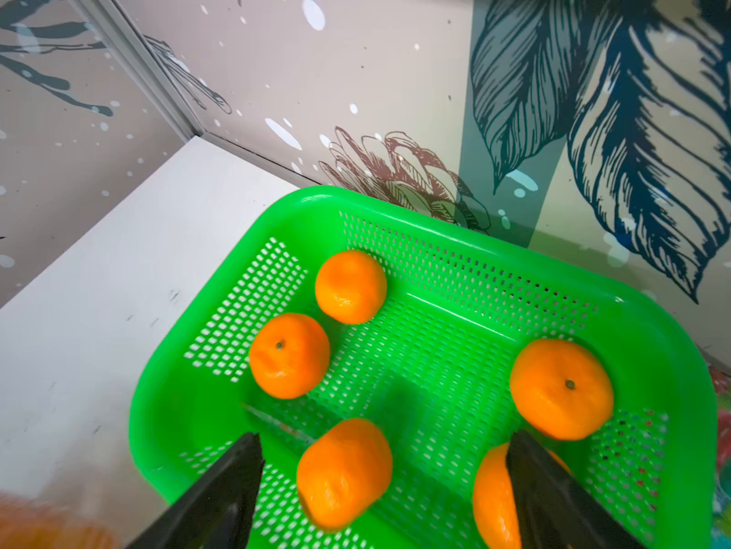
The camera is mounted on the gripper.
**Question:** The green basket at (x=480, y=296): still ahead of the fingertips after they advance 290mm in the direction they face?
**Answer:** no

**Question:** Figure out whether the glossy bright-orange orange at (x=291, y=344) lies left or right of the hand.
**Answer:** left

**Question:** Tell me the along-axis distance from the gripper's tips to the glossy bright-orange orange at (x=291, y=344).
**Answer:** Roughly 161mm.

**Question:** The green basket sits on which side of the fingers, left or right?
**Answer:** For the green basket, it's right.

